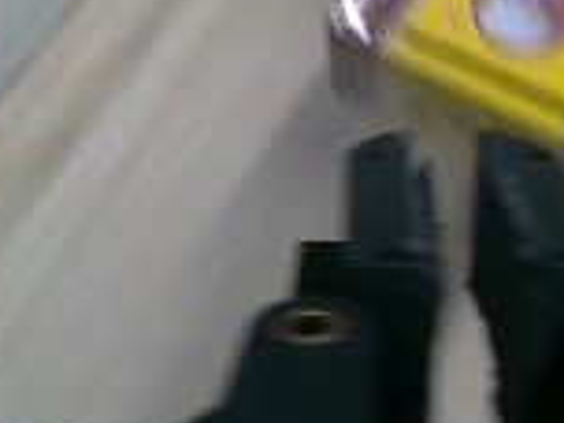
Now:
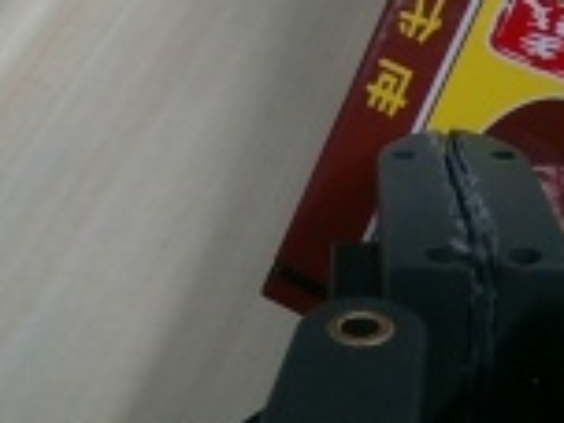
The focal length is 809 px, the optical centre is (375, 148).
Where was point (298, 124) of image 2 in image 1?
hidden
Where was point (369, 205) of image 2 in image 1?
hidden
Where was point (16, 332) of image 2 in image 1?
[223, 196]
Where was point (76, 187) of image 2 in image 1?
[260, 103]
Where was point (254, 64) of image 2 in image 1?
hidden
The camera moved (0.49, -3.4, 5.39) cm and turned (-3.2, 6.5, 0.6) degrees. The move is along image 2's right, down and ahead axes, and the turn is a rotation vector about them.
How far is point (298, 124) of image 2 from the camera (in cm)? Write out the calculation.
In image 1: hidden, so can't triangulate
Depth ≈ 19.1 cm
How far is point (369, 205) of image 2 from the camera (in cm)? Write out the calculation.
In image 1: hidden, so can't triangulate
Depth ≈ 12.6 cm
